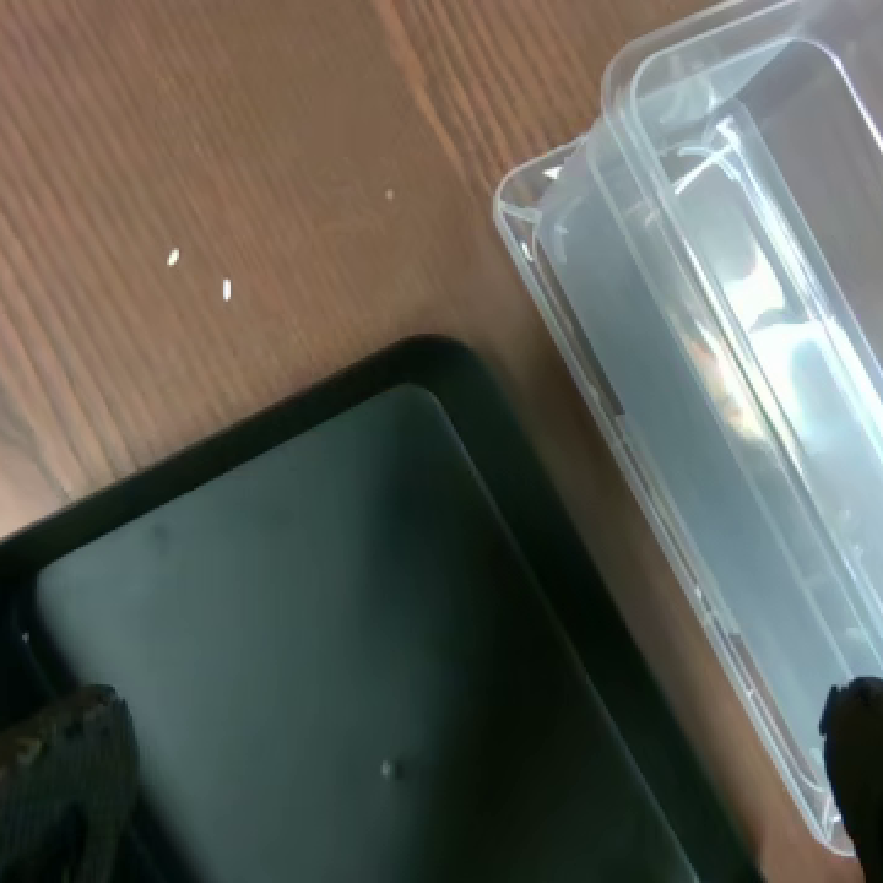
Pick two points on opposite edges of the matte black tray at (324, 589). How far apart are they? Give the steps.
Real span ≈ 18.9 cm
Opposite edges: (130, 841), (604, 588)
Span in pixels = √((604 − 130)² + (841 − 588)²) = 537 px
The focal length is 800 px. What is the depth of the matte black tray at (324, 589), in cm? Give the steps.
Depth = focal length × real span / span in pixels = 800 × 18.9 / 537 = 28.2 cm
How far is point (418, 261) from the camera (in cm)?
32.1
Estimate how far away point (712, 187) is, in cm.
36.5
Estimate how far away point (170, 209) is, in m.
0.294
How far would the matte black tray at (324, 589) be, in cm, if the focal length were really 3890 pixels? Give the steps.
Depth = focal length × real span / span in pixels = 3890 × 18.9 / 537 = 136.9 cm
